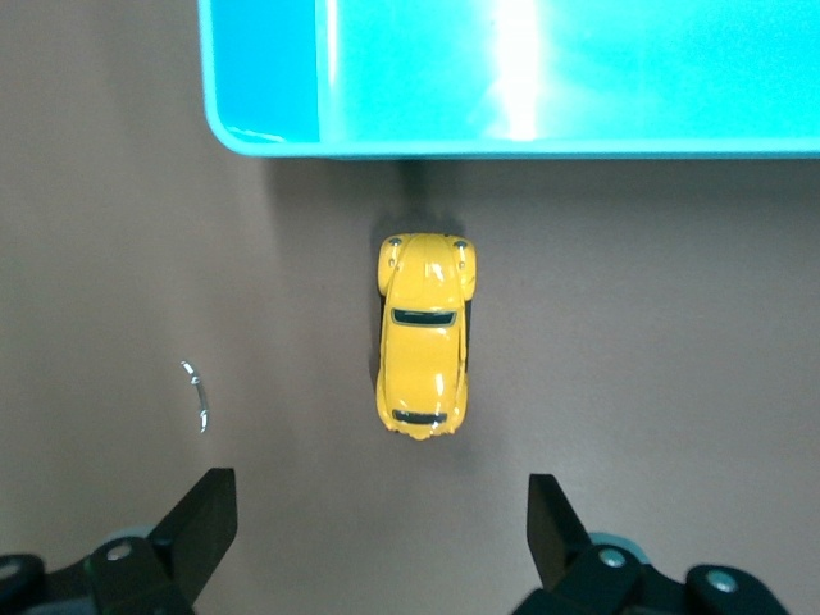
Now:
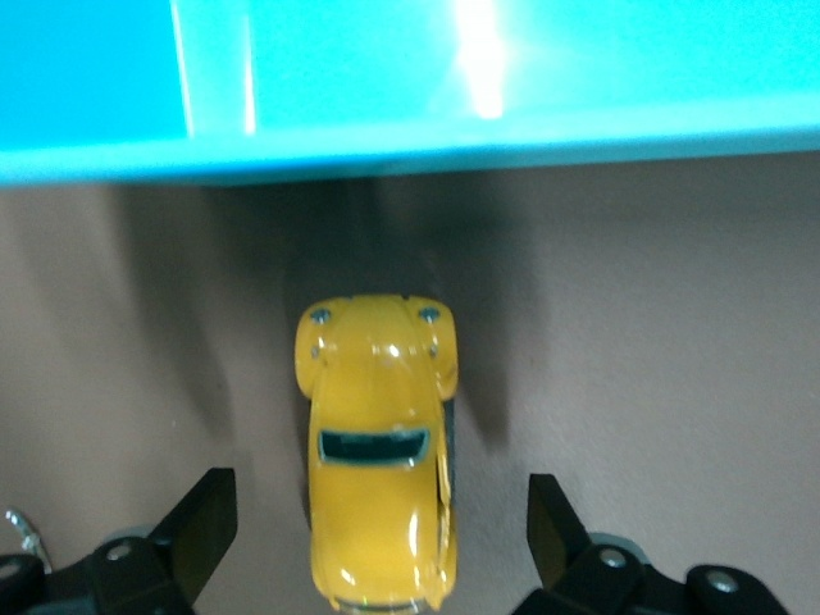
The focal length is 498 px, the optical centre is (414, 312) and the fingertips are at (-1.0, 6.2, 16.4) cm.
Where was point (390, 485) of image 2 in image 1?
[431, 340]
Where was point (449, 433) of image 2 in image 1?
[467, 318]
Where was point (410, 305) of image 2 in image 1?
[449, 239]
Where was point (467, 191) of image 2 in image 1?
[502, 173]
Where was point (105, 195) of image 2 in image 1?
[264, 161]
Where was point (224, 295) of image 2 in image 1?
[332, 227]
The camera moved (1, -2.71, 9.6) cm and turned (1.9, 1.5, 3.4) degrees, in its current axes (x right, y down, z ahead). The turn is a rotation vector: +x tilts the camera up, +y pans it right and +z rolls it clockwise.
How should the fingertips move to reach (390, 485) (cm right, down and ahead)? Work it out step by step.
In image 1: (431, 340)
Lens distortion: small
Corrected for the turn = (431, 340) rotated by (-1.9, -1.5, -3.4) degrees = (420, 356)
Shift in y = 356 - 485 = -129 px
Pixels from centre = 356 - 312 = 44 px
Depth = (focal length * move down - pixels from centre * move ahead) / shift = (498 * (-2.71) - 44 * 9.6) / (-129) = (-1349.58 - 422.4) / (-129) = -1771.98 / (-129) = 13.7 cm
Right of the camera = (x - centre x) * depth / focal length = (390 - 414) * 13.7 / 498 = -0.7 cm
Down from the camera = (y - centre y) * depth / focal length = (485 - 312) * 13.7 / 498 = 4.8 cm
From the fingertips = (right, down, depth) - fingertips = (-0.7, 4.8, 13.7) - (-1.0, 6.2, 16.4) = (0.3, -1.4, -2.7) cm
If I closed now, would that point be between the fingertips? maybe
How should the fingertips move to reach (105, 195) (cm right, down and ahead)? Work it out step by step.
In image 1: (264, 161)
Lens distortion: small
Corrected for the turn = (264, 161) rotated by (-1.9, -1.5, -3.4) degrees = (243, 187)
Shift in x = 243 - 105 = 138 px
Pixels from centre = 243 - 414 = -171 px
Depth = (focal length * move right - pixels from centre * move ahead) / shift = (498 * 1 - (-171) * 9.6) / 138 = (498 - (-1641.6)) / 138 = 2139.6 / 138 = 15.5 cm
Right of the camera = (x - centre x) * depth / focal length = (105 - 414) * 15.5 / 498 = -9.6 cm
Down from the camera = (y - centre y) * depth / focal length = (195 - 312) * 15.5 / 498 = -3.6 cm
From the fingertips = (right, down, depth) - fingertips = (-9.6, -3.6, 15.5) - (-1.0, 6.2, 16.4) = (-8.6, -9.8, -0.9) cm
If I closed now, would that point be between the fingertips? no
